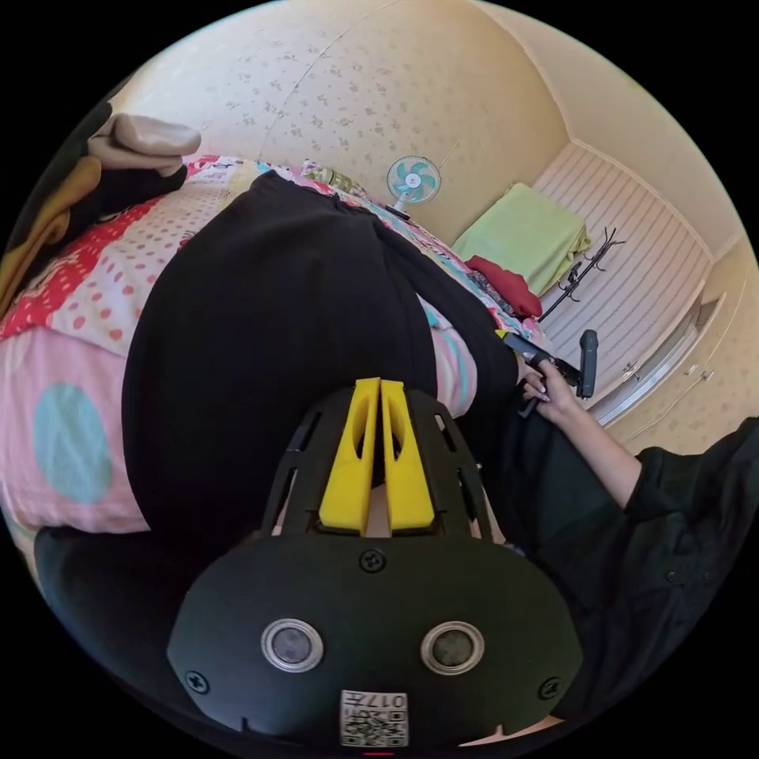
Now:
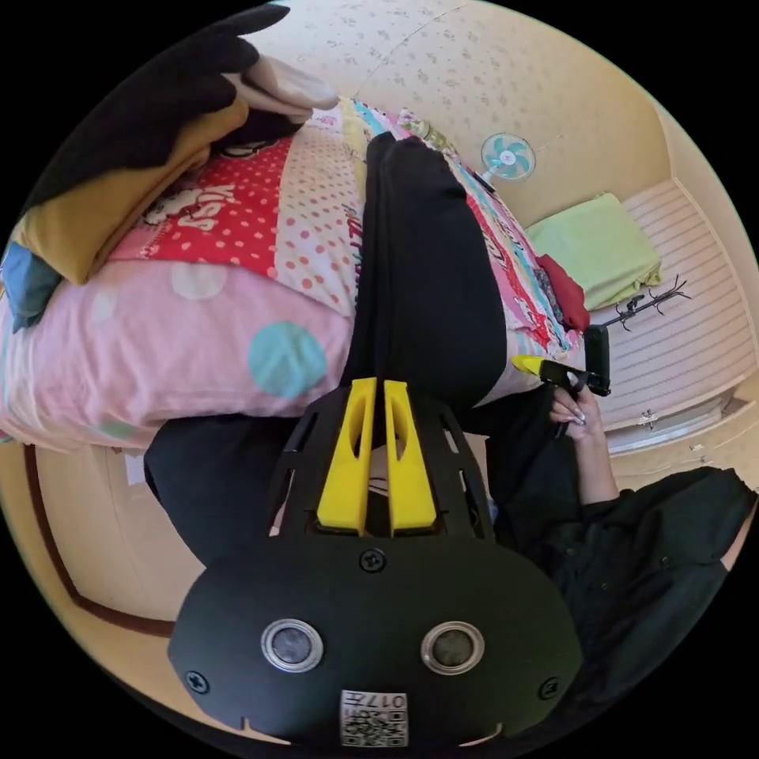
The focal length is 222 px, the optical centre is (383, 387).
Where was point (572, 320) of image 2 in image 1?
[523, 309]
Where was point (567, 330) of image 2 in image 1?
[522, 320]
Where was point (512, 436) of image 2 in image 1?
[507, 459]
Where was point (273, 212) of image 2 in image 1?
[96, 258]
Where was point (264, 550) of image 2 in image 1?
on the gripper
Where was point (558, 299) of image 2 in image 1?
[502, 293]
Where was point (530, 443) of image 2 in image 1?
[532, 459]
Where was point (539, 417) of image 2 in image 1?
[531, 423]
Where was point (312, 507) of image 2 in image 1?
on the gripper
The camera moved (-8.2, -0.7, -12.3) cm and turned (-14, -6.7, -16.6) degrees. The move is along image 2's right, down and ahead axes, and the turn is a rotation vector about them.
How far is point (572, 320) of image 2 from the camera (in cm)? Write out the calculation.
Same point in image 1: (523, 309)
Lens distortion: too large to triangulate
Depth by eye ≈ 77.7 cm
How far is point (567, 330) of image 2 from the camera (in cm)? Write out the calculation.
Same point in image 1: (522, 320)
Lens distortion: too large to triangulate
Depth by eye ≈ 82.5 cm
